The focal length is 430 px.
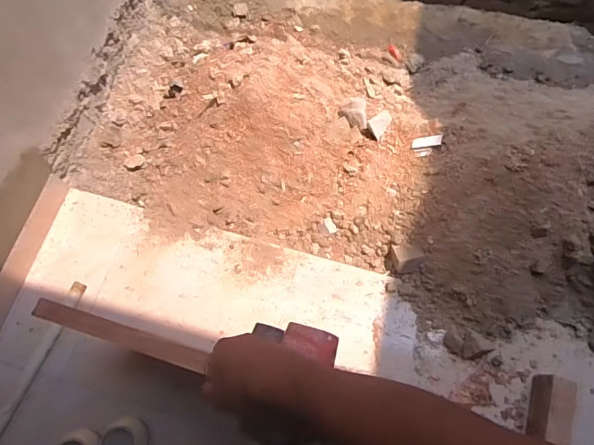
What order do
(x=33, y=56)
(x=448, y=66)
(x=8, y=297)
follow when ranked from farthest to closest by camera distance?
1. (x=448, y=66)
2. (x=8, y=297)
3. (x=33, y=56)

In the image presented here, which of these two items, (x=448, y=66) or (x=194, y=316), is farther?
(x=448, y=66)

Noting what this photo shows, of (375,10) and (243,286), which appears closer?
(243,286)

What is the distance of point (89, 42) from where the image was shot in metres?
1.202

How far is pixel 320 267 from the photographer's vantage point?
3.986 feet

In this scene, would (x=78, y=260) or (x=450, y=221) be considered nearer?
(x=450, y=221)

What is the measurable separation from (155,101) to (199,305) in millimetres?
653

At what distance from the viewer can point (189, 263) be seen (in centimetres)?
122.3

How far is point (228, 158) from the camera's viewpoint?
1223mm

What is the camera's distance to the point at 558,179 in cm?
105.8

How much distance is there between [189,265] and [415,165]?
70.2cm

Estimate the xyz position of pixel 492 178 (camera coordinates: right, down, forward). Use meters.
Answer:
(0.502, -0.113, 1.078)

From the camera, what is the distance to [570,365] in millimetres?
1120

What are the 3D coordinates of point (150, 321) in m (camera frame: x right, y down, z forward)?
(-0.390, 0.265, 1.171)

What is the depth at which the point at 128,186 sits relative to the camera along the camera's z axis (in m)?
1.332

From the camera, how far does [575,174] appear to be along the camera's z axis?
108.1 centimetres

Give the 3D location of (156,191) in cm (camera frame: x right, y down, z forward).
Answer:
(-41.0, -9.0, 128.6)

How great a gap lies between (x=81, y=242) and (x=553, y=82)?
5.575 ft

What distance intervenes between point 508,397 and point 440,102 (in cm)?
92.9

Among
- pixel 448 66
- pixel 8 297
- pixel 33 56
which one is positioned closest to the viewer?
pixel 33 56

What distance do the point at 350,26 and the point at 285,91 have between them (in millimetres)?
642

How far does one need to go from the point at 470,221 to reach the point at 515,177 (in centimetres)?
15.3

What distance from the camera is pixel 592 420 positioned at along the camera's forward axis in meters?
1.083
